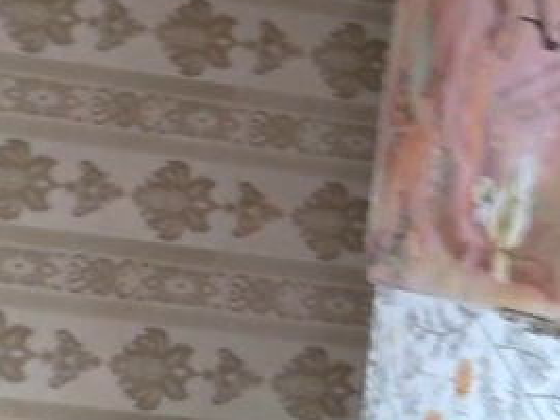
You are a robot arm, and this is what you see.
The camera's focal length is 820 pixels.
For this image, determine the depth of the surface at column 249, row 195. Report lengths in meters.
around 0.700 meters
How far does the camera sit from the surface at column 299, row 24? Report lengths in meters.
around 0.713 meters
quick q: the surface at column 53, row 299 under 0.53 meters from the cam?
no
How far is the surface at column 251, row 36 from me, looking through this camera? Report lengths in meters.
around 0.706 meters
Tell me how far into the scene the surface at column 262, row 178 sits, measured from the camera. Report lengths in meters.
around 0.702 meters
If I'm looking through this camera, how far away is the surface at column 395, row 270? Report lengths in meters.
around 0.293 meters
How far is it from the surface at column 262, row 178 over to the surface at column 53, row 299? Report lengths in meters.
around 0.202 meters
